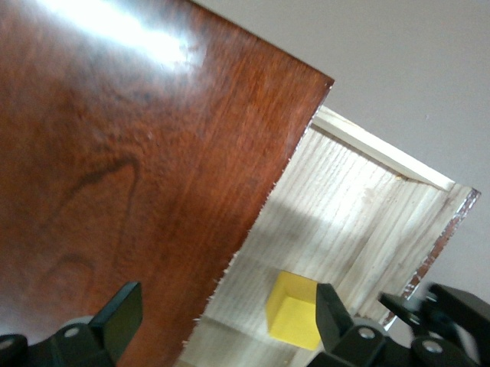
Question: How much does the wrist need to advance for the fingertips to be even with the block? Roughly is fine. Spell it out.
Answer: eleven centimetres

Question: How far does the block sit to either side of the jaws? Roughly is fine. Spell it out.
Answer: right five centimetres

